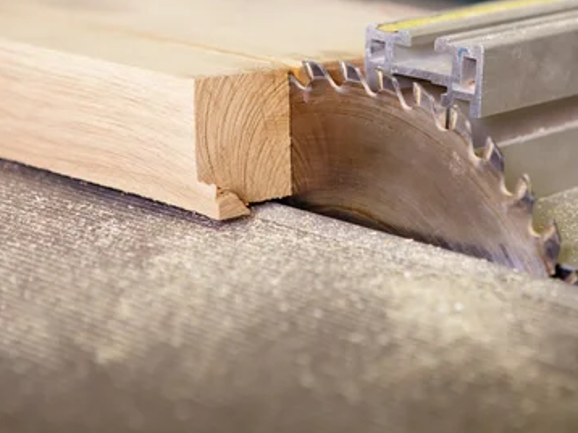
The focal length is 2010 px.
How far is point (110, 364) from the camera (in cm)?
85.6
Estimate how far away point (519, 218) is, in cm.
93.0
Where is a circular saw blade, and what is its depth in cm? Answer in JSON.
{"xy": [407, 168], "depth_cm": 95.1}
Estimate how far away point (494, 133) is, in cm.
97.1
